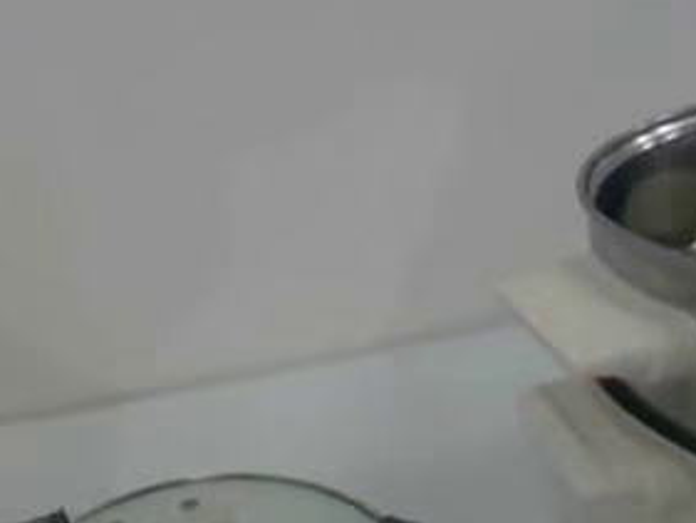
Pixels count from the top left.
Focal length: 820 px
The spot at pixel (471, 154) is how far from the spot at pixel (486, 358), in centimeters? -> approx. 16.1cm
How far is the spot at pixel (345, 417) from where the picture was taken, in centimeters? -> approx. 62.5cm
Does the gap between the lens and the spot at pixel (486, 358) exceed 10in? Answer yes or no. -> yes
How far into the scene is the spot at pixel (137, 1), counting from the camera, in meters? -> approx. 0.584m
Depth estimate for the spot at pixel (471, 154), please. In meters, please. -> approx. 0.671m
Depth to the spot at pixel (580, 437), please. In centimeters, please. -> approx. 35.3cm
